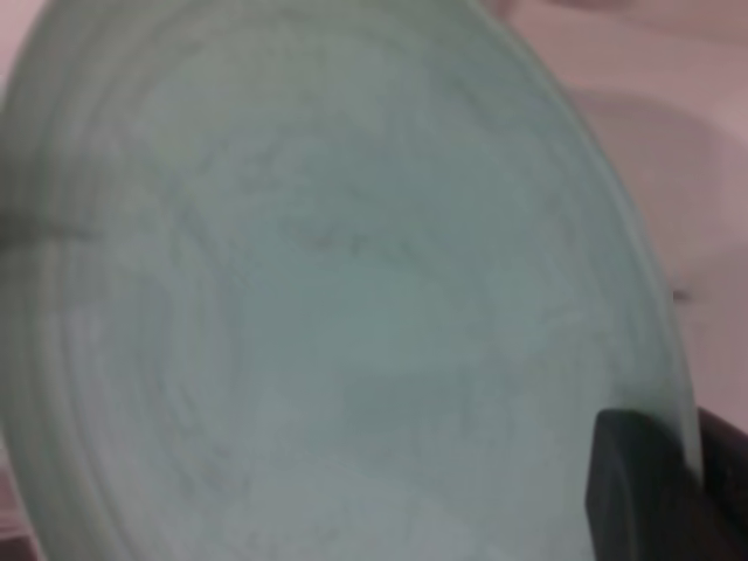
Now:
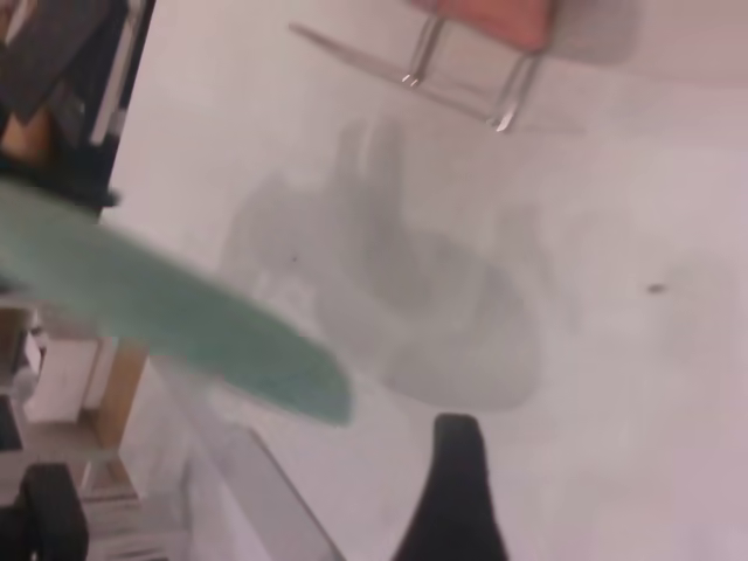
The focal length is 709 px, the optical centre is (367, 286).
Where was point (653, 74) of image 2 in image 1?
[688, 31]
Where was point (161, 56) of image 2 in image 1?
out of view
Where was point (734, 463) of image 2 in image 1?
out of view
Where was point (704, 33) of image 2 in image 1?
out of view
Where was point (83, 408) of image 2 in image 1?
out of view
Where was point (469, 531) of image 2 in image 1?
on the gripper
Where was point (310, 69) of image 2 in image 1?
out of view
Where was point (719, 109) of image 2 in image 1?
out of view
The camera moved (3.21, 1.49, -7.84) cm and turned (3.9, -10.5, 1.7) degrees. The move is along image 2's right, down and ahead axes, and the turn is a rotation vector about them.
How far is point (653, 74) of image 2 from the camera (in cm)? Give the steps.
Same point in image 1: (688, 31)
Lens distortion: small
Without the rotation = (688, 31) rotated by (-3.9, 10.5, -1.7) degrees = (842, 48)
Shift in x = 842 - 653 = 189 px
Pixels from centre = 842 - 367 = 475 px
Depth = (focal length · move right - pixels from centre · move ahead) / shift = (709 · 3.21 - 475 · (-7.84)) / 189 = (2275.89 - (-3724)) / 189 = 5999.89 / 189 = 31.7 cm
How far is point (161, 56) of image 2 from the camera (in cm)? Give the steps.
Same point in image 1: out of view, so can't triangulate
Estimated depth ≈ 77.6 cm
